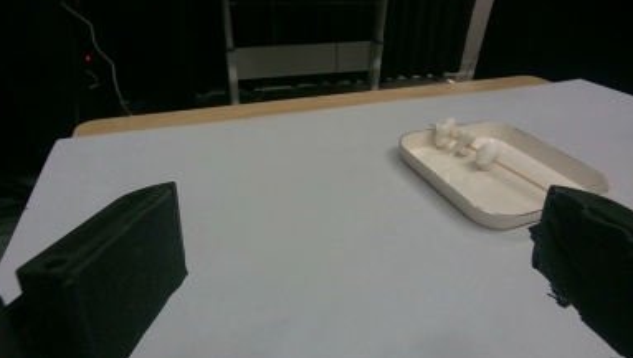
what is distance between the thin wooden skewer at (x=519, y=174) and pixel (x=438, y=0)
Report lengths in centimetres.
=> Around 221.6 centimetres, point to point.
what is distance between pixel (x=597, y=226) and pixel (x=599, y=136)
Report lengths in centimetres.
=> Around 47.7 centimetres, point to point.
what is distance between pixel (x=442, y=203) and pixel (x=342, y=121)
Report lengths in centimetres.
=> Around 18.4 centimetres, point to point.
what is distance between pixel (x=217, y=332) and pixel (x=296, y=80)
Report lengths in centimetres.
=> Around 209.0 centimetres, point to point.
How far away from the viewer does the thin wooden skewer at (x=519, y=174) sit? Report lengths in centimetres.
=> About 34.6 centimetres.
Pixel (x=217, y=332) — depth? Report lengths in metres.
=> I'd say 0.201 metres.
